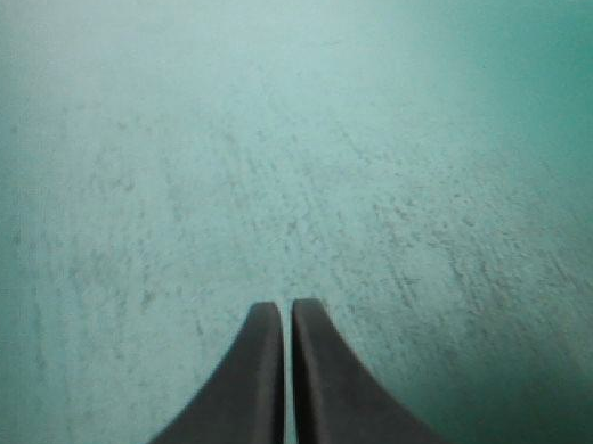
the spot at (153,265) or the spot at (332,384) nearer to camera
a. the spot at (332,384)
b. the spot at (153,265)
a

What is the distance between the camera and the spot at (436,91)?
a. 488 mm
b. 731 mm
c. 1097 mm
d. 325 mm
a

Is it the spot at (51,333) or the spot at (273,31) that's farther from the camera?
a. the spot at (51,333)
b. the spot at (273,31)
b

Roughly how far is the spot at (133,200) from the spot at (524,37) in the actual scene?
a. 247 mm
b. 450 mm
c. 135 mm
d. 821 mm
b

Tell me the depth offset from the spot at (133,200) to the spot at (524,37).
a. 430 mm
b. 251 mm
b

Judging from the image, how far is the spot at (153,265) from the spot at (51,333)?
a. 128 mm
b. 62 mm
b

